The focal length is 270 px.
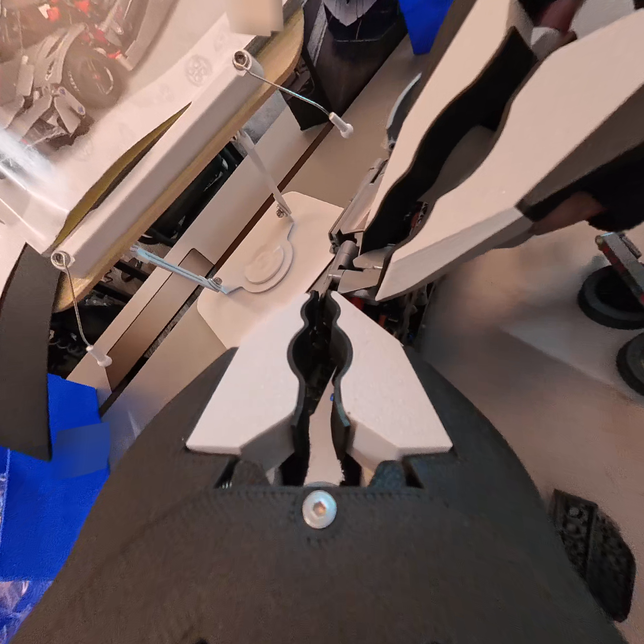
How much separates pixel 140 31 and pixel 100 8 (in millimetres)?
26

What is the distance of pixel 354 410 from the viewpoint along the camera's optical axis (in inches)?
2.82

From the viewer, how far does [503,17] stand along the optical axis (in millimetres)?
83

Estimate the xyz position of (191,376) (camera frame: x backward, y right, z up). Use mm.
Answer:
(-350, -170, -70)

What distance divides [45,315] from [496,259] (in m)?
0.38

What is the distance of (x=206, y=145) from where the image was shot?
21.0 centimetres

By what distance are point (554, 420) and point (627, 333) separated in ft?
0.24

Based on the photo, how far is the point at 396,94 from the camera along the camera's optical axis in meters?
0.38

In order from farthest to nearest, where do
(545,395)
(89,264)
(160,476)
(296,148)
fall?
(296,148) → (89,264) → (545,395) → (160,476)

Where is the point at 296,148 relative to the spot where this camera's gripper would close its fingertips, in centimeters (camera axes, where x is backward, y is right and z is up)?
(-30.1, -4.4, 27.5)

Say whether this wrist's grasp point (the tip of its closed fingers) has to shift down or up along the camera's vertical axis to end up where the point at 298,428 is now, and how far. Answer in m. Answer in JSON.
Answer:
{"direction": "down", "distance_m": 0.043}

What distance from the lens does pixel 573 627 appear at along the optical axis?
0.123 ft

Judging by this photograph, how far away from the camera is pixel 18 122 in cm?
17.4

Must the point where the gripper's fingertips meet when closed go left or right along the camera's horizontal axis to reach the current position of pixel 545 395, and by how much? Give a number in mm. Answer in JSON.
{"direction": "right", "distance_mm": 148}

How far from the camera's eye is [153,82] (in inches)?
7.28

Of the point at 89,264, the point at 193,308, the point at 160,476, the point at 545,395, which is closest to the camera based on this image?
the point at 160,476

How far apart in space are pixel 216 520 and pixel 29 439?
35.0cm

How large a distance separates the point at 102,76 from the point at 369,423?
0.27m

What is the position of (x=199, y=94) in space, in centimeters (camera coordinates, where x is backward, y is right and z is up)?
(-19.0, -8.6, 15.9)

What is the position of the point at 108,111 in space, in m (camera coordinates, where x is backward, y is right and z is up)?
(-0.180, -0.142, 0.140)

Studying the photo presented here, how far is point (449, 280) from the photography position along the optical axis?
24.1 centimetres

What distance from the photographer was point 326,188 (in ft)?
1.23

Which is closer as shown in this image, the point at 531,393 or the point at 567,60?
the point at 567,60

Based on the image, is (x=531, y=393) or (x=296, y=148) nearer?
(x=531, y=393)

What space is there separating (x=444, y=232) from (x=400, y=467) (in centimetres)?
7.7

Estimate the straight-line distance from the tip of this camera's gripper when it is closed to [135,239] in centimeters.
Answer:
17.7

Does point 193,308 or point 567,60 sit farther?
point 193,308
